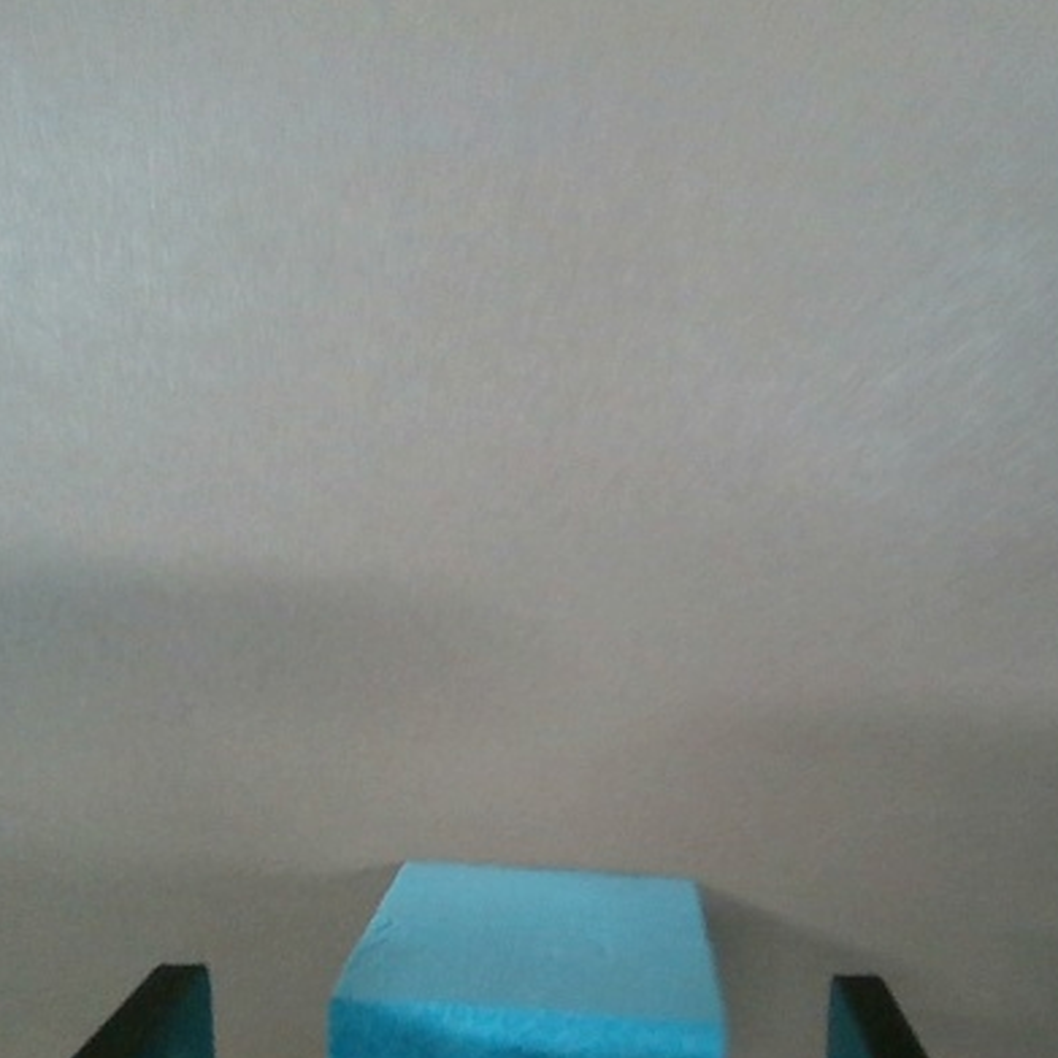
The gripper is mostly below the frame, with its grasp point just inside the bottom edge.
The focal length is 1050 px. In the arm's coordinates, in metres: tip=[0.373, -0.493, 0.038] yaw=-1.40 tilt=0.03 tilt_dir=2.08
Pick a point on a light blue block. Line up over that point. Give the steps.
Light blue block: at (520, 1018)
Spot straight below the gripper: (521, 1027)
Error right in the image ~ 0.001 m
Error up in the image ~ 0.008 m
Image right, in the arm's axes = (cos(yaw), sin(yaw)) = (cos(-1.40), sin(-1.40)) = (0.170, -0.985)
Image up, in the arm's axes = (-sin(yaw), cos(yaw)) = (0.985, 0.170)
Move = error right * image right + error up * image up = 0.001 * (0.170, -0.985) + 0.008 * (0.985, 0.170) = (0.008, 0.000) m
Goal = tip + move = (0.373, -0.493) + (0.008, 0.000) = (0.381, -0.493) m
Distance to move = sqrt(0.008**2 + 0.000**2) = 0.008 m
Lined up already (within 0.02 m)? 0.008 < 0.02, so yes
